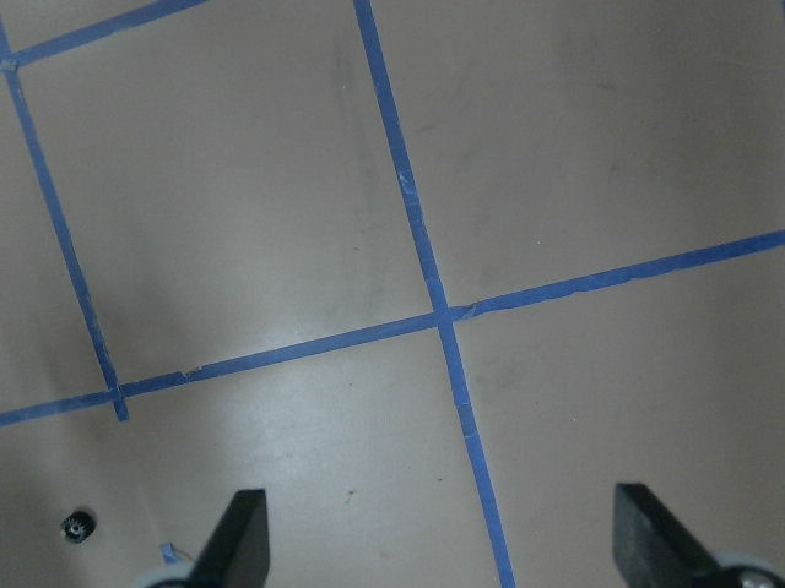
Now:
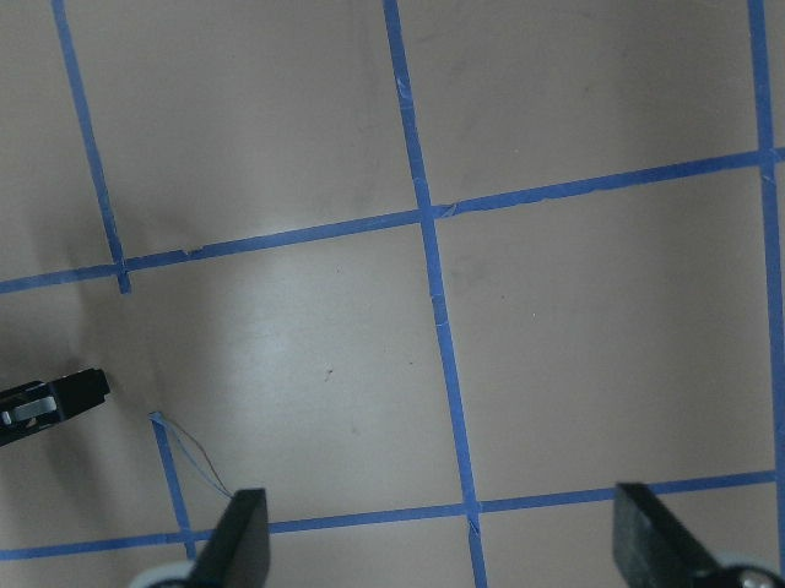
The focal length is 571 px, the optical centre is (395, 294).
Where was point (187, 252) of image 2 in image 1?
[185, 374]
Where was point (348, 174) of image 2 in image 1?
[354, 280]
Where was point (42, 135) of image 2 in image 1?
[21, 260]
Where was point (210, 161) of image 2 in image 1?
[202, 275]
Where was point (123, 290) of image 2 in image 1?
[120, 419]
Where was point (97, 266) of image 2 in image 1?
[91, 394]
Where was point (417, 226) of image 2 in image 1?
[434, 330]
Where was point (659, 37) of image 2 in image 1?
[691, 106]
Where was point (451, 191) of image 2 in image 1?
[470, 291]
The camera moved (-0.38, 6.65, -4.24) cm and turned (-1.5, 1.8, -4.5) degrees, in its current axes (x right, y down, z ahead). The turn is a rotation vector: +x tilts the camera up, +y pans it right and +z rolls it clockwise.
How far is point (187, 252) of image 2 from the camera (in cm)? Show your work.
Same point in image 1: (185, 374)
Lens distortion: small
Without the rotation = (185, 374) rotated by (1.5, -1.8, 4.5) degrees = (160, 342)
Disparity in y = 342 - 252 = 90 px
Pixels from centre = 342 - 294 = 48 px
Depth = (focal length · move down - pixels from centre · move ahead) / disparity = (571 · 6.65 - 48 · (-4.24)) / 90 = (3797.15 - (-203.52)) / 90 = 4000.67 / 90 = 44.5 cm
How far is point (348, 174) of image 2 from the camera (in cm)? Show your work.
Same point in image 1: (354, 280)
Lens distortion: small
Without the rotation = (354, 280) rotated by (1.5, -1.8, 4.5) degrees = (338, 261)
Disparity in y = 261 - 174 = 87 px
Pixels from centre = 261 - 294 = -33 px
Depth = (focal length · move down - pixels from centre · move ahead) / disparity = (571 · 6.65 - (-33) · (-4.24)) / 87 = (3797.15 - 139.92) / 87 = 3657.23 / 87 = 42.0 cm
